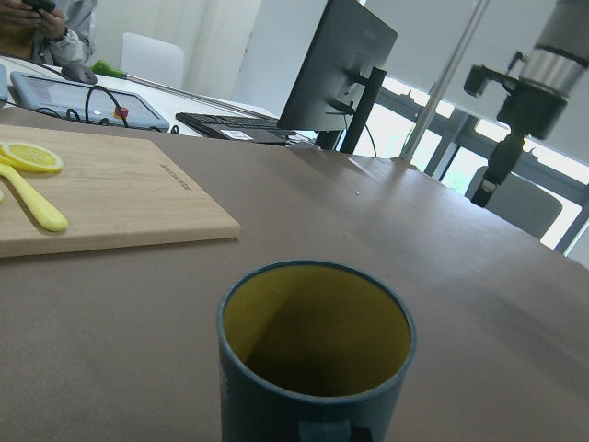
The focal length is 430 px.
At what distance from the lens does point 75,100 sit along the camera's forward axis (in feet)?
3.080

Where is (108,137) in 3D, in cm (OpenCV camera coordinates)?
(-25.6, -11.8, 58.7)

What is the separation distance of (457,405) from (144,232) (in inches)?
13.31

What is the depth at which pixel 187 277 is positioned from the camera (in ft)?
1.337

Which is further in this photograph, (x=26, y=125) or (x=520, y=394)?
(x=26, y=125)

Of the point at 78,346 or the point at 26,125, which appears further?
the point at 26,125

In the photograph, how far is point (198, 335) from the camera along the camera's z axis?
1.133ft

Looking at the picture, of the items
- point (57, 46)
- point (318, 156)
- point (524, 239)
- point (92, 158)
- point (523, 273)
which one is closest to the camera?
point (92, 158)

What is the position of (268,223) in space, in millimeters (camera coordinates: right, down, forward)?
(-37, 0, 586)

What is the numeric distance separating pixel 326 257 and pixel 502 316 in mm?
281

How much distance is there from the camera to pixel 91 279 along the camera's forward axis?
0.355m

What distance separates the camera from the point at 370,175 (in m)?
1.062

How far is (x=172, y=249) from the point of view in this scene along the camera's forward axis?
44.0 centimetres

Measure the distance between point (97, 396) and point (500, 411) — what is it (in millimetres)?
362

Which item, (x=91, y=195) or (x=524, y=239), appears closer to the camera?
(x=91, y=195)

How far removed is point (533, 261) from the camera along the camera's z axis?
945 mm

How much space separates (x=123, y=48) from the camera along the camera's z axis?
1.999 m

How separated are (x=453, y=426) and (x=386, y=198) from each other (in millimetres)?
609

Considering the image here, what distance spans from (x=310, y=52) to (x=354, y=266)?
0.555 meters

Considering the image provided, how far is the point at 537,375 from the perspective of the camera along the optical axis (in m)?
0.504

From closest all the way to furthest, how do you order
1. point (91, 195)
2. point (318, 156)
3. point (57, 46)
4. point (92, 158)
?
point (91, 195), point (92, 158), point (318, 156), point (57, 46)

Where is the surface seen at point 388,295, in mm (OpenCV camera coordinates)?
(41, 31, 187)

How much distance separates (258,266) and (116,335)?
0.190m
